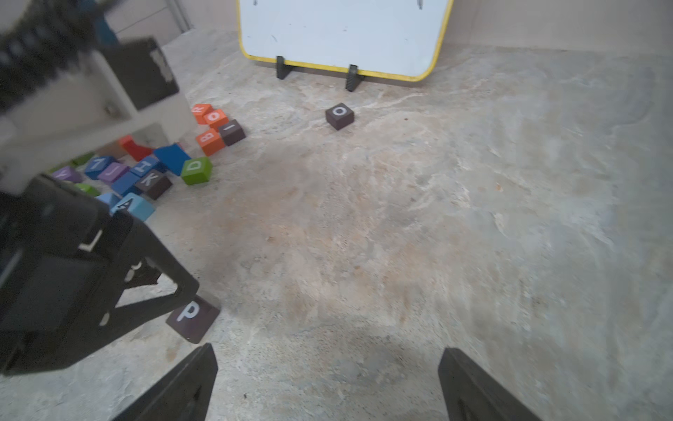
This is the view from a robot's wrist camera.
Query: What depth would a depth sensor at the camera report for point column 600, row 170?
Result: 24.5 centimetres
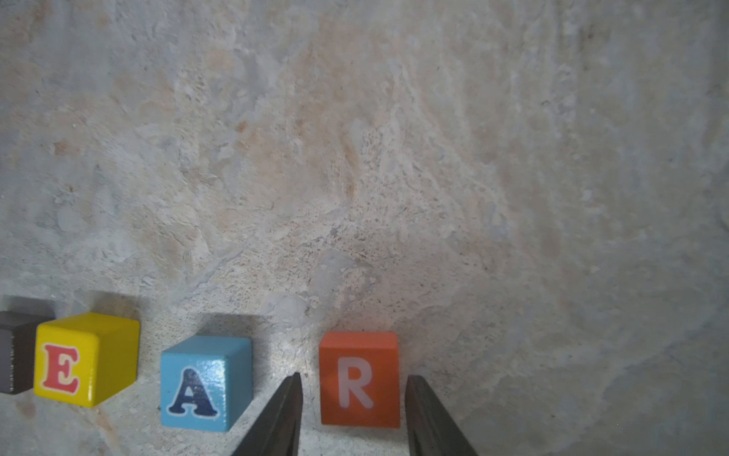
Query: What depth would a depth sensor at the camera report for point column 198, row 347?
Result: 10.7 centimetres
